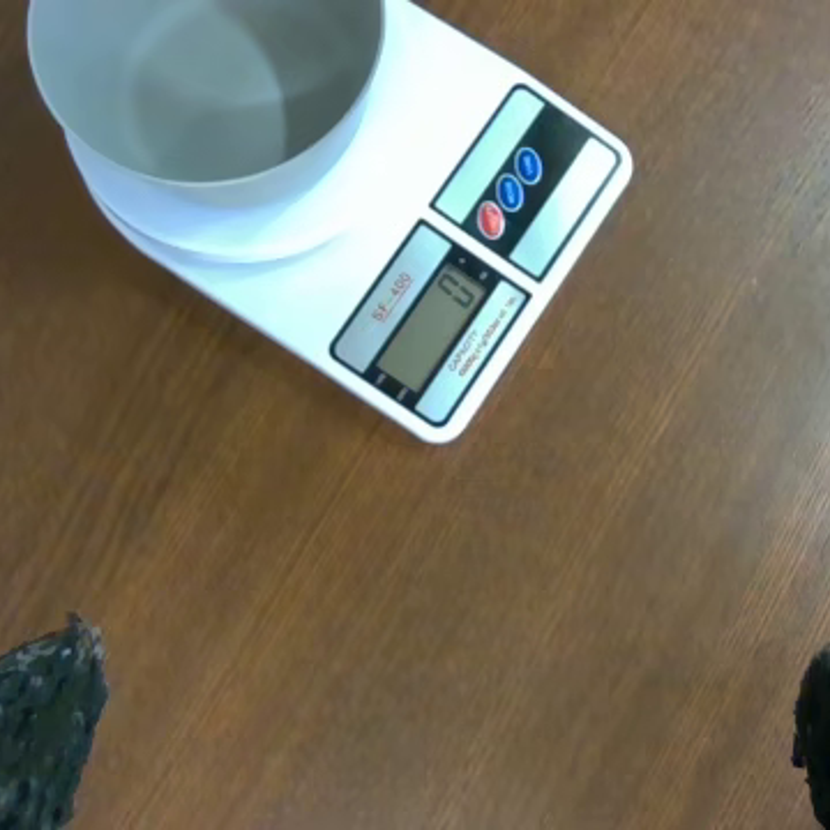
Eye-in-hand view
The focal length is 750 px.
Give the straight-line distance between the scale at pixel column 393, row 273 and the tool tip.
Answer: The scale at pixel column 393, row 273 is 229 millimetres away.
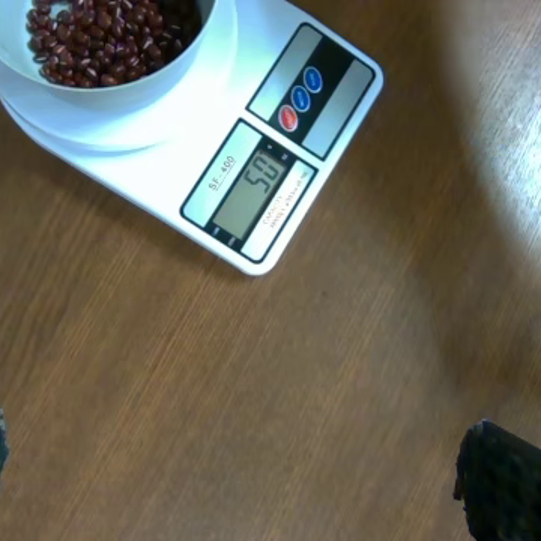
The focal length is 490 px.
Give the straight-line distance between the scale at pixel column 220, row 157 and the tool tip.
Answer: The scale at pixel column 220, row 157 is 211 millimetres away.
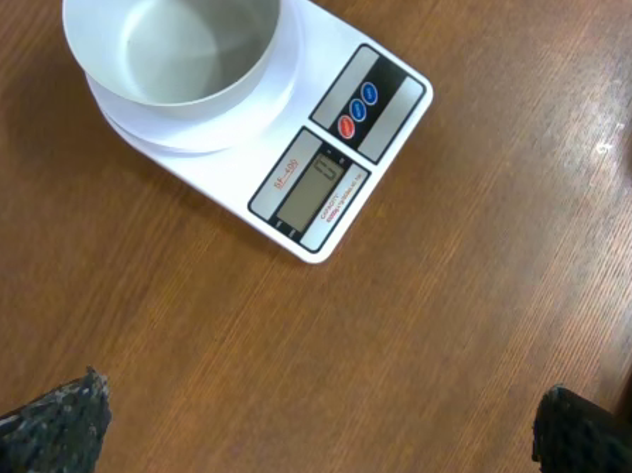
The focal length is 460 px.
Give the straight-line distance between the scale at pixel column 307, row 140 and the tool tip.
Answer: The scale at pixel column 307, row 140 is 236 millimetres away.
